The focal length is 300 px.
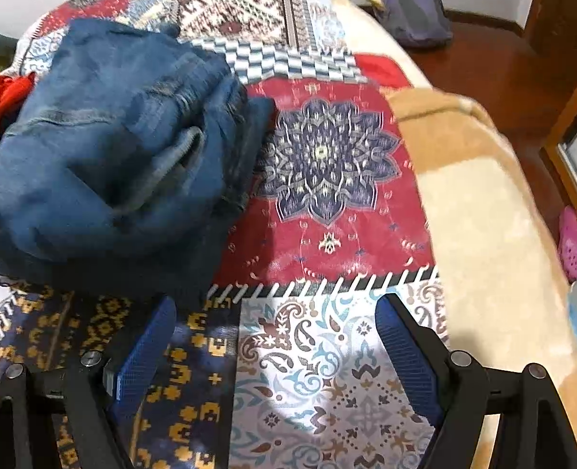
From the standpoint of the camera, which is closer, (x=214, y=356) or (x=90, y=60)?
(x=214, y=356)

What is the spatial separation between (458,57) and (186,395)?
148.6cm

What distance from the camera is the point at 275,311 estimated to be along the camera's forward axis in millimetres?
176

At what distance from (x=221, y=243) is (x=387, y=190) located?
0.386ft

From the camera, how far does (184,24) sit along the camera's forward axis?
354mm

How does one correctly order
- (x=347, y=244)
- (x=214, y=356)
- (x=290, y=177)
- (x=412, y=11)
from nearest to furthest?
(x=214, y=356)
(x=347, y=244)
(x=290, y=177)
(x=412, y=11)

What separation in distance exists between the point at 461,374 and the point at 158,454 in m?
0.149

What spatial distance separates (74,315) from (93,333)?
2.2 centimetres

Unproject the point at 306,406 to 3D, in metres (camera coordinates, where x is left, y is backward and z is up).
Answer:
(-0.011, -0.142, -0.094)

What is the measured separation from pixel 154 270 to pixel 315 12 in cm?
43.2

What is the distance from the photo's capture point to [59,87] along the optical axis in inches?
7.07

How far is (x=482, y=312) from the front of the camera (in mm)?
146

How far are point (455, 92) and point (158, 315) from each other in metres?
1.207

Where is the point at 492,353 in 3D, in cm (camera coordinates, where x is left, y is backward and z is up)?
(-12.0, -13.3, -7.1)

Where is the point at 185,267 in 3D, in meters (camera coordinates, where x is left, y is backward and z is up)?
(0.059, -0.162, -0.019)

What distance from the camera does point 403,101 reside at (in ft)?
0.759

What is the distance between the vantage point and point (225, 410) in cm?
14.1

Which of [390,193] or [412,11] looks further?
[412,11]

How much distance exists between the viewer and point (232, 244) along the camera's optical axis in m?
0.202

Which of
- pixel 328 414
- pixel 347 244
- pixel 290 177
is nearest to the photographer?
pixel 328 414

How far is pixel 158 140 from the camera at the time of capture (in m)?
0.148

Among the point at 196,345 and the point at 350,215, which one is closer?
the point at 196,345

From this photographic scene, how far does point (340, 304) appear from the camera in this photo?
0.172 metres
